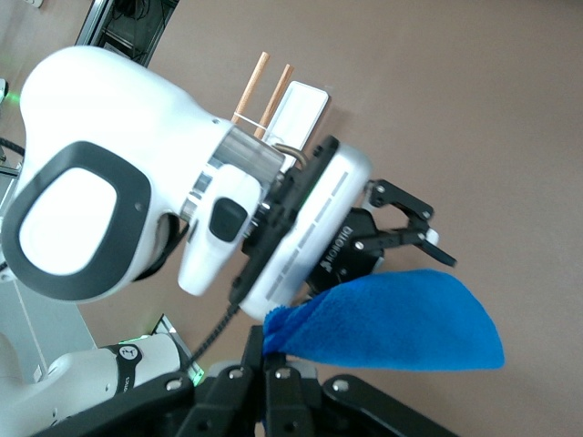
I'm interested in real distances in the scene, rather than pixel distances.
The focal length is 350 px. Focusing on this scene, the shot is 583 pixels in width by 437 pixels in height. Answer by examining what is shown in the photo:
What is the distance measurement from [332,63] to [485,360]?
2.191ft

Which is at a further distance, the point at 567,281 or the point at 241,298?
the point at 567,281

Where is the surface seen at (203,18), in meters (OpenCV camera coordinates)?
(-0.260, -0.580, 1.006)

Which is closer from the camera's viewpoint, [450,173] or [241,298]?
[241,298]

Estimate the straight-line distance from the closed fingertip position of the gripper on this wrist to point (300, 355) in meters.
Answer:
0.024

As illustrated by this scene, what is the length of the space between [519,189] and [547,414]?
294 mm

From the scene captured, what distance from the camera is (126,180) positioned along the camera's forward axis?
0.227m

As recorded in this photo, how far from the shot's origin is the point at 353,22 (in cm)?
70.9

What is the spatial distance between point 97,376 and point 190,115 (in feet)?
2.059

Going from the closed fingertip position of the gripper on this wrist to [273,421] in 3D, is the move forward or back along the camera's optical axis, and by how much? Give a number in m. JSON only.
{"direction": "back", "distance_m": 0.075}

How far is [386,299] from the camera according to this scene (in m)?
0.186

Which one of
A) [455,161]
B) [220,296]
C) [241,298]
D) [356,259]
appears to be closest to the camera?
[241,298]

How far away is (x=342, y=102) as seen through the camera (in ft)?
2.275

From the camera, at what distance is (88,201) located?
21.7 centimetres

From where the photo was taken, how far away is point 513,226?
495 mm

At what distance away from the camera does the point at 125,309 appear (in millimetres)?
978

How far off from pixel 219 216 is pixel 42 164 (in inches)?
4.48

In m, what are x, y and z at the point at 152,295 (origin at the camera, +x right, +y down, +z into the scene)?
(-0.370, 0.198, 0.921)

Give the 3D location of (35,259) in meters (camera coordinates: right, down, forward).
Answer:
(-0.154, 0.024, 0.209)

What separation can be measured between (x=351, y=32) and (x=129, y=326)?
908mm

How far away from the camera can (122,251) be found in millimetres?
224

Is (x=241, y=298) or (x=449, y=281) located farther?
(x=241, y=298)

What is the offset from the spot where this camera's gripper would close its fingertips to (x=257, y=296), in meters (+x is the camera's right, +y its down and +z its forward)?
(-0.015, -0.005, 0.089)

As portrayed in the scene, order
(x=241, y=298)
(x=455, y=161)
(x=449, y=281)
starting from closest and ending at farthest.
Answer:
(x=449, y=281) < (x=241, y=298) < (x=455, y=161)

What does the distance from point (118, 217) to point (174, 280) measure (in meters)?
0.705

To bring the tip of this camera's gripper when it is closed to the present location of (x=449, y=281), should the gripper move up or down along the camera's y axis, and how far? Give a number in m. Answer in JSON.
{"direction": "up", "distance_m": 0.022}

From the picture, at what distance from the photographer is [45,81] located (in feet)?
0.736
